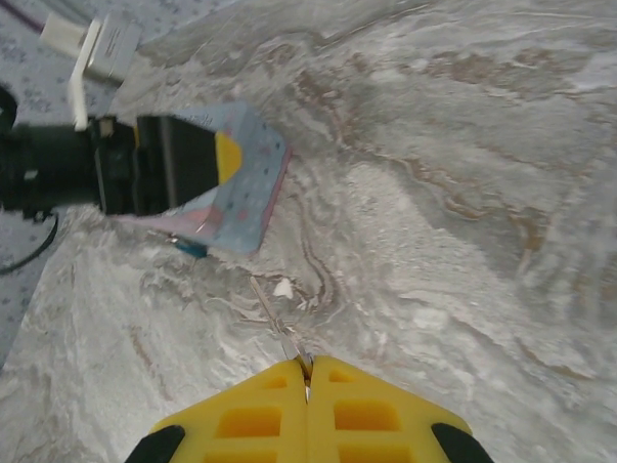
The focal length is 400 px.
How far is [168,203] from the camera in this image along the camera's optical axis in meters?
0.252

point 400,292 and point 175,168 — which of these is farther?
point 400,292

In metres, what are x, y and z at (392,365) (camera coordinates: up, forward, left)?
(-0.093, 0.280, -0.059)

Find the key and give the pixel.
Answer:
(279, 326)

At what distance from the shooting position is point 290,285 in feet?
1.168

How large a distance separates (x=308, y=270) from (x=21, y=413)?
1.603 ft

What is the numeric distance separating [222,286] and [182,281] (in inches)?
2.56

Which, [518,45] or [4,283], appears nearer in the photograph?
[518,45]

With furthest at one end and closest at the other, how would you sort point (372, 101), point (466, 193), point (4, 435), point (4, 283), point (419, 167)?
point (4, 283) > point (4, 435) > point (372, 101) > point (419, 167) > point (466, 193)

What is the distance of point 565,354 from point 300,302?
19.2 centimetres

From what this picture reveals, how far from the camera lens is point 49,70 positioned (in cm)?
72.0

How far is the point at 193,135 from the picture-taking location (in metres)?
0.251

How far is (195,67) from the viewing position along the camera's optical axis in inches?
23.76

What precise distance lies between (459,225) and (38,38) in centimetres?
80.3

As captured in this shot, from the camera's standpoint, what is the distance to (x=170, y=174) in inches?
9.72

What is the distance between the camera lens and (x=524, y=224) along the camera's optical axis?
263 mm

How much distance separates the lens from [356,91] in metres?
0.392

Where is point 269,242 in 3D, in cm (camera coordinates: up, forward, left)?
(-1.0, 38.8, 3.8)
